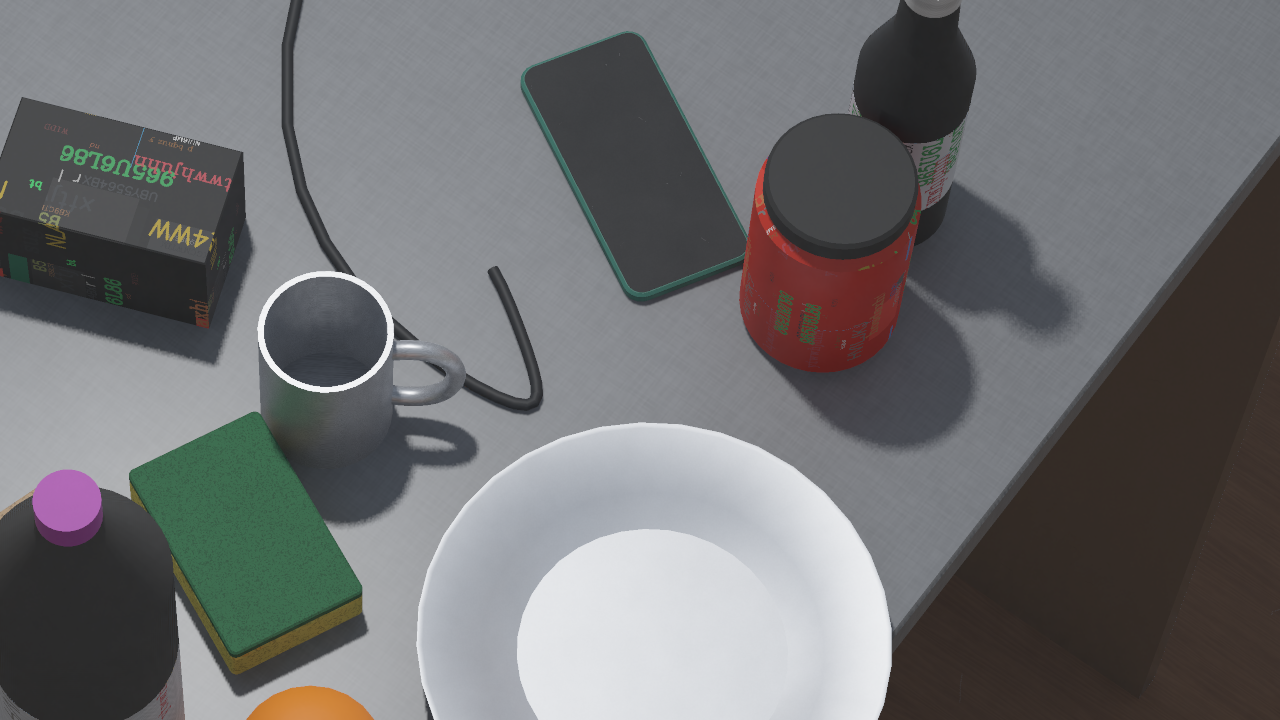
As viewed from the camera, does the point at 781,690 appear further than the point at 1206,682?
No

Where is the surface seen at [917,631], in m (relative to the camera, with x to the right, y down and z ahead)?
(0.196, 0.192, 3.515)

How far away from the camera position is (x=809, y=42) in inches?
104.57

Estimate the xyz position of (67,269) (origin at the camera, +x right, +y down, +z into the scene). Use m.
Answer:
(-0.293, -0.046, 2.541)

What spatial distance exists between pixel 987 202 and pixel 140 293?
448 millimetres

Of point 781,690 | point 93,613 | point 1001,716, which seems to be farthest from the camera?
point 1001,716

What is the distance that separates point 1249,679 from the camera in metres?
3.512

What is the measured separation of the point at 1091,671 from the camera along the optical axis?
350.8 centimetres

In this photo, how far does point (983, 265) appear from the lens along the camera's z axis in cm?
260.1

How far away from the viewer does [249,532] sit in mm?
2480

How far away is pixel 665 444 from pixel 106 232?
0.991 ft

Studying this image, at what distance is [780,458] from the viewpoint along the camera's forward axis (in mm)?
2545

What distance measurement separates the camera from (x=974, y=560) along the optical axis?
3.497 metres

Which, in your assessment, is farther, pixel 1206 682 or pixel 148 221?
pixel 1206 682

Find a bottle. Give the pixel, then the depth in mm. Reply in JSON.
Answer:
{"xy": [86, 608], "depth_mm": 2206}

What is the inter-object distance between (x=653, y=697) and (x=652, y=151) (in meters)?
0.309

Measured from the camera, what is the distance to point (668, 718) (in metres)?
2.473

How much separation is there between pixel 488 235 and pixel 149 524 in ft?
1.320

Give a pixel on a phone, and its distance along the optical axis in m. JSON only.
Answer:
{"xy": [635, 166], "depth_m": 2.607}
